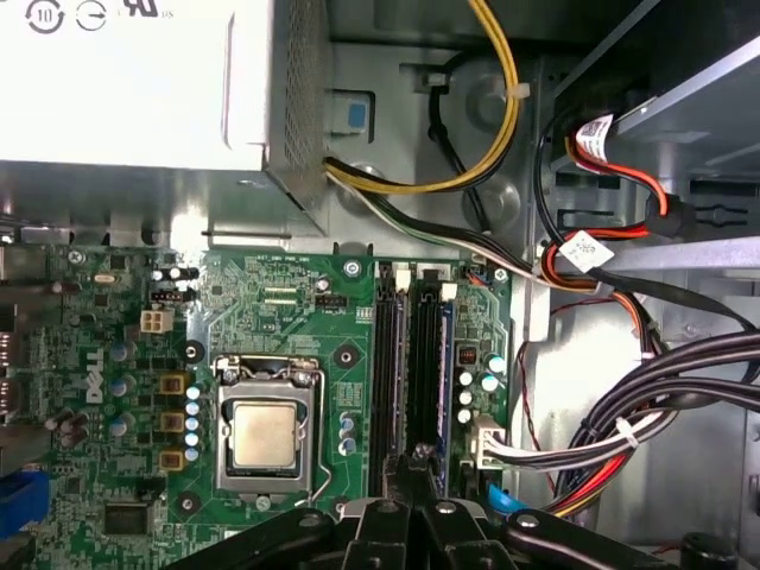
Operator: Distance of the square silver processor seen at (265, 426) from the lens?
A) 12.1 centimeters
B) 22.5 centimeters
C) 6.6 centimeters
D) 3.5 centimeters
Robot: B
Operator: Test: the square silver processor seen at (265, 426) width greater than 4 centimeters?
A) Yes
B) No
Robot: B
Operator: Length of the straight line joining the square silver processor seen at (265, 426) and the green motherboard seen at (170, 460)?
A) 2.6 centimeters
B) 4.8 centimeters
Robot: B
